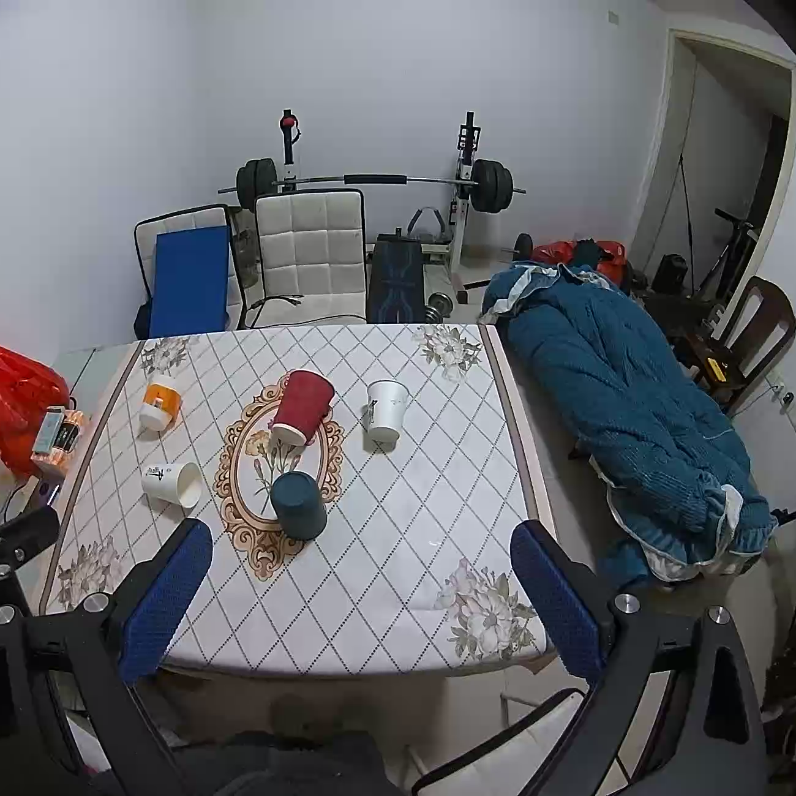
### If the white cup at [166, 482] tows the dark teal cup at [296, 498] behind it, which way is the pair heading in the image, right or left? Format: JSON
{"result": "left"}

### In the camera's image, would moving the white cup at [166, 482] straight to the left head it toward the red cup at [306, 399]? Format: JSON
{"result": "no"}

